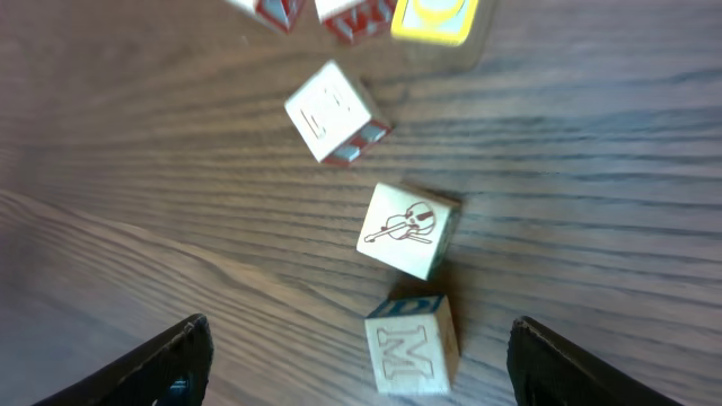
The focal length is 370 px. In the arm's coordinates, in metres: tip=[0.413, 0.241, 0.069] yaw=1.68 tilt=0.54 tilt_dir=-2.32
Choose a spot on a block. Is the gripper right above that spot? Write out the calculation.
Block: at (414, 346)
Where the gripper would land: (420, 274)
Offset right in the picture ≈ 0.004 m
Offset up in the picture ≈ -0.022 m
Picture right, in the arm's axes = (cos(yaw), sin(yaw)) = (cos(1.68), sin(1.68)) = (-0.109, 0.994)
Picture up, in the arm's axes = (-sin(yaw), cos(yaw)) = (-0.994, -0.109)
Move = offset right · picture right + offset up · picture up = 0.004 · (-0.109, 0.994) + (-0.022) · (-0.994, -0.109) = (0.021, 0.006) m
Target = tip + move = (0.413, 0.241) + (0.021, 0.006) = (0.434, 0.247) m
Distance to move = √(0.021² + 0.006²) = 0.022 m
Lined up (within 0.02 m)? 0.022 ≥ 0.02, so no
